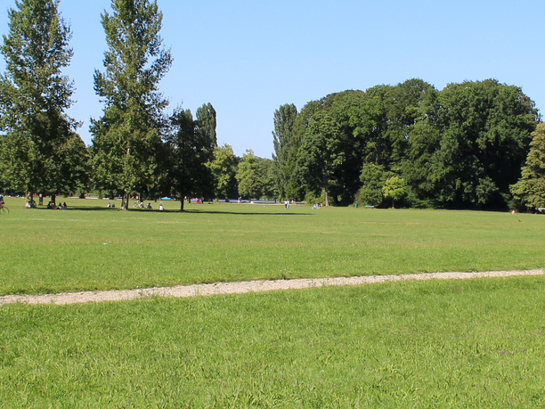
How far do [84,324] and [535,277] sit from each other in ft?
33.7

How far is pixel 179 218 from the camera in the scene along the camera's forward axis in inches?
2204

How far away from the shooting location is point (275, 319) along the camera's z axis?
40.3 ft

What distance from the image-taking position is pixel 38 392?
832 cm

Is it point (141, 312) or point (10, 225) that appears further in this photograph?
point (10, 225)

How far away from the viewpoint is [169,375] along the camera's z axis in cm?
887

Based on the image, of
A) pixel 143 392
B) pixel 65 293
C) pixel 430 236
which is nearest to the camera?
pixel 143 392

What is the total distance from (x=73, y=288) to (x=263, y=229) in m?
26.0

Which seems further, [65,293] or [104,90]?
[104,90]

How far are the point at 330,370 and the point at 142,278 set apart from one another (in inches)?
325

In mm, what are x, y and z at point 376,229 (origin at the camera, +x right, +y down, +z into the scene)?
(5584, 1335, 42320)

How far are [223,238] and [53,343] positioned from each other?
21.3 metres

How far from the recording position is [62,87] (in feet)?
241

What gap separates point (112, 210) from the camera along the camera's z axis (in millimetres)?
72648

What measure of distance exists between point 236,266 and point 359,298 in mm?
5340

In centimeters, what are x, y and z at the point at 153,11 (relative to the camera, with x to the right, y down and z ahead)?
(-1050, -1724, 7182)

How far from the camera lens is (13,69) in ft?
235

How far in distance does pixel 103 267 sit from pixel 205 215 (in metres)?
46.6

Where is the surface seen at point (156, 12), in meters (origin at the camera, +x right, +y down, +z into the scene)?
(-10.28, -17.11, 71.93)

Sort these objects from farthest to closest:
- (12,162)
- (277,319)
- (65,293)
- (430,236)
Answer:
(12,162), (430,236), (65,293), (277,319)

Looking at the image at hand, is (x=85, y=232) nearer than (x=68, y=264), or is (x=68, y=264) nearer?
(x=68, y=264)

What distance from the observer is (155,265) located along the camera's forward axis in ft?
63.5

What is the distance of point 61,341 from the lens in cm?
1059
